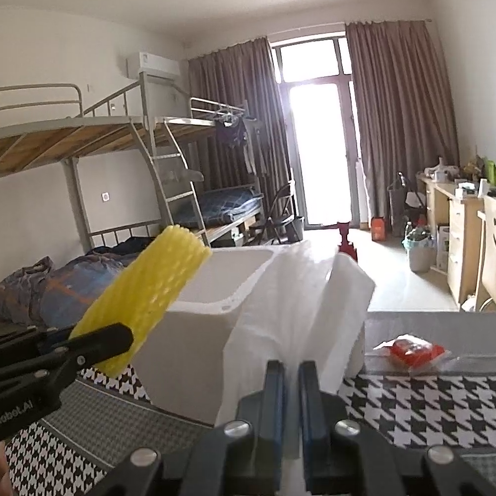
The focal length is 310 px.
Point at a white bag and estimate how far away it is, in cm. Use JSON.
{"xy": [304, 310], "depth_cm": 13.1}
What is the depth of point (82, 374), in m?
0.44
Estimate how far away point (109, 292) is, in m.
0.17
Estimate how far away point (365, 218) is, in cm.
376.7
